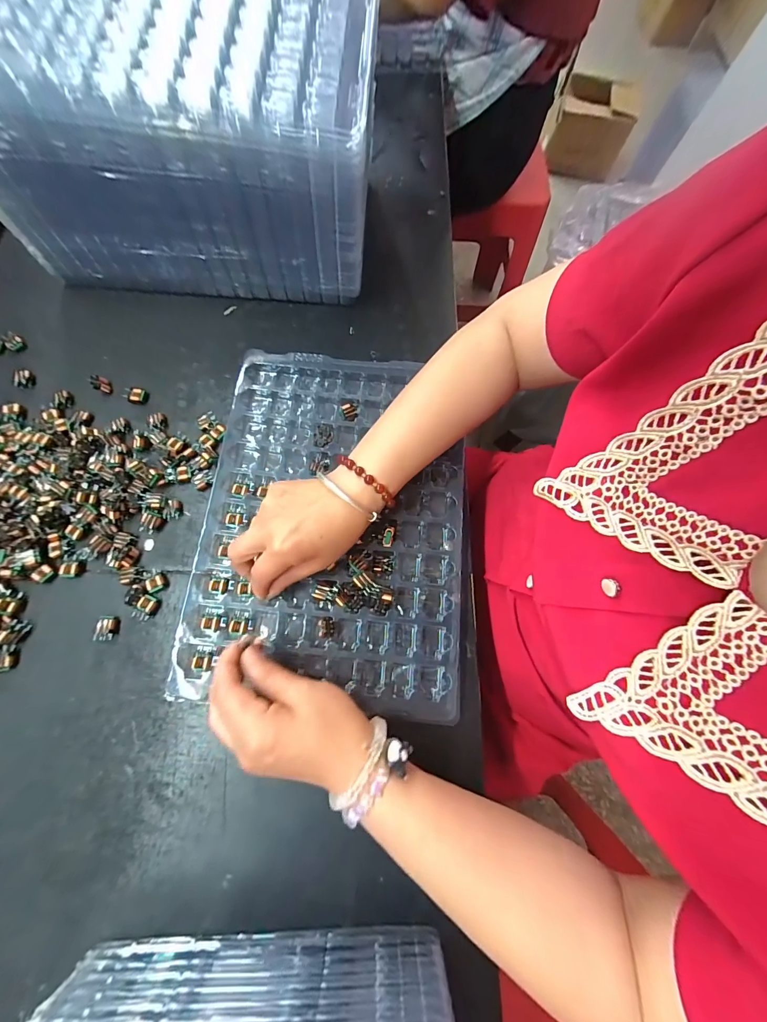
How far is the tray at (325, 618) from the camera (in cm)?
34.2
